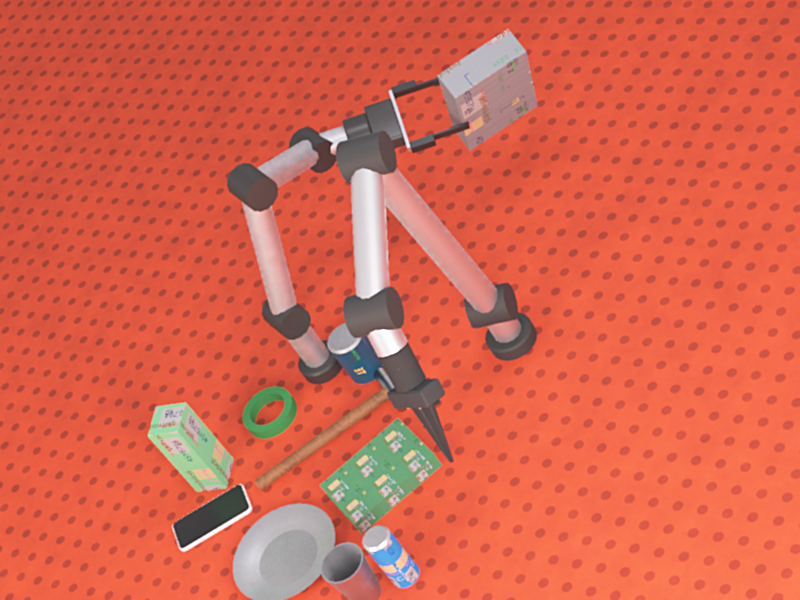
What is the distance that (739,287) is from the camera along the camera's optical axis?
12.931 feet

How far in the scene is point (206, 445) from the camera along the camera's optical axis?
413.6cm

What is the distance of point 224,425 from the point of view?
4292 mm

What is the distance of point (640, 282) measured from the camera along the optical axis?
4.05 m

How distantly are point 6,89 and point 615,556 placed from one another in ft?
7.70

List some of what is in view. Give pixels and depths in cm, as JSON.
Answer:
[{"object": "plate", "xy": [283, 552], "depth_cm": 401.1}, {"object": "phone", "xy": [211, 517], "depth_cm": 413.9}]

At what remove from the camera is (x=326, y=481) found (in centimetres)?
403.1

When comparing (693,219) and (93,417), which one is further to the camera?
(93,417)

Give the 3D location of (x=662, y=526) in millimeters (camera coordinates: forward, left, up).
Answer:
(3684, -447, -386)

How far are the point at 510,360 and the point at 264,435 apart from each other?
1.690 ft

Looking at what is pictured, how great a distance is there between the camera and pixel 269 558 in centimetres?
401.6

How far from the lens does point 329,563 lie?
3.83 m

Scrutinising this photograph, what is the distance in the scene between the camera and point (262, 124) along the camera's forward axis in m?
4.84

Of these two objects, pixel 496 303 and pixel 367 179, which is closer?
pixel 367 179

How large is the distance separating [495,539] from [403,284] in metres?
0.69

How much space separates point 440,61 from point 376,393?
0.91 m

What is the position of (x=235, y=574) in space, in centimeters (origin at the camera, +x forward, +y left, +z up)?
(400.2, 30.4, -50.8)

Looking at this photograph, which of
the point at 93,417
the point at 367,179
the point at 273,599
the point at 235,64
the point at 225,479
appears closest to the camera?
the point at 367,179
